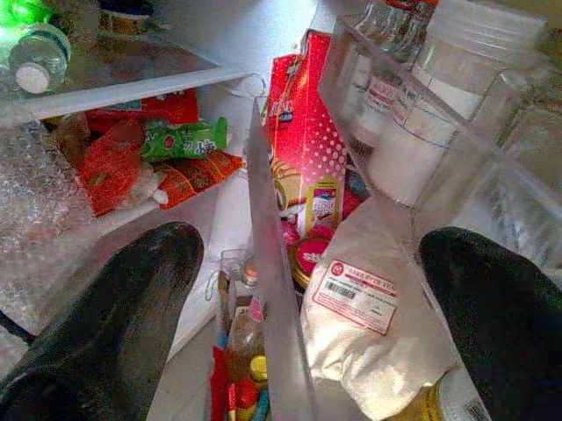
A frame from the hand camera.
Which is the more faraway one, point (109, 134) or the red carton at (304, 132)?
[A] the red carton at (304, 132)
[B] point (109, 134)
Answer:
B
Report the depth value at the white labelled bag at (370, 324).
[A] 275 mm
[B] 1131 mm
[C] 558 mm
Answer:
A
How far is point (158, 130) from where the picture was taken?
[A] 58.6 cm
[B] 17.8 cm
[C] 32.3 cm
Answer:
A
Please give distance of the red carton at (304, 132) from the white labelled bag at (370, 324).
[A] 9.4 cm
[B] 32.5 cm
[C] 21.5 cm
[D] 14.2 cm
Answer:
C
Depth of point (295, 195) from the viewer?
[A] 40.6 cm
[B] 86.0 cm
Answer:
A
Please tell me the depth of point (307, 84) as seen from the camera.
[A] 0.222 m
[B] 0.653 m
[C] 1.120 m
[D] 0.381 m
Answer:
D
